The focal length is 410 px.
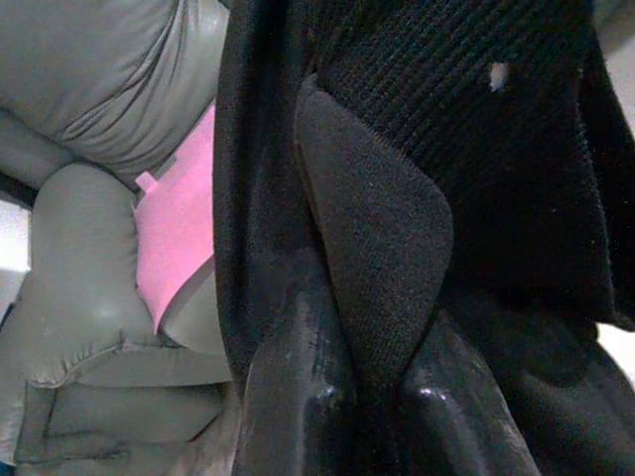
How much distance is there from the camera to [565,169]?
0.253 feet

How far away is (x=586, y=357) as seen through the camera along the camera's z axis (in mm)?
114

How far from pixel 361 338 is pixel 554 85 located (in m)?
0.053

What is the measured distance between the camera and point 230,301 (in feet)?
0.358

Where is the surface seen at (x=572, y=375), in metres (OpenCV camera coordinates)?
(0.069, 0.038, 0.110)

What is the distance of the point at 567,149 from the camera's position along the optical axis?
0.075 meters

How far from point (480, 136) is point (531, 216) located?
0.091ft

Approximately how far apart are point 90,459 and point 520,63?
3.575 feet

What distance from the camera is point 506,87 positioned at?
0.220 ft

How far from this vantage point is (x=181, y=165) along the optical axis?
34.85 inches

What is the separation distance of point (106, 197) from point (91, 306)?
31.5 centimetres

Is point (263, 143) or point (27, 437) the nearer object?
point (263, 143)

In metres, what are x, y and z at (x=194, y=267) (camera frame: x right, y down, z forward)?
(-0.216, 0.051, 0.693)

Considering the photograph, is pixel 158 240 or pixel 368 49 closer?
pixel 368 49

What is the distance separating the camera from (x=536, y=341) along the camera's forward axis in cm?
10.8

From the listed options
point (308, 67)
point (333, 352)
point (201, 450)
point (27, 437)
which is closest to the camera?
point (333, 352)

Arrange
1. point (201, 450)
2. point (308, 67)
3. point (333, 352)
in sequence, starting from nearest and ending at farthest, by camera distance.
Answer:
point (333, 352) → point (308, 67) → point (201, 450)

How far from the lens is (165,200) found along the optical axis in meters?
0.845

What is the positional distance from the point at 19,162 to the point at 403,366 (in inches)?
47.12

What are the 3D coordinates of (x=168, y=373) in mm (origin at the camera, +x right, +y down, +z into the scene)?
(-312, 278, 822)

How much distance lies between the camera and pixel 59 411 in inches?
29.94

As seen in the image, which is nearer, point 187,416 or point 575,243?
point 575,243
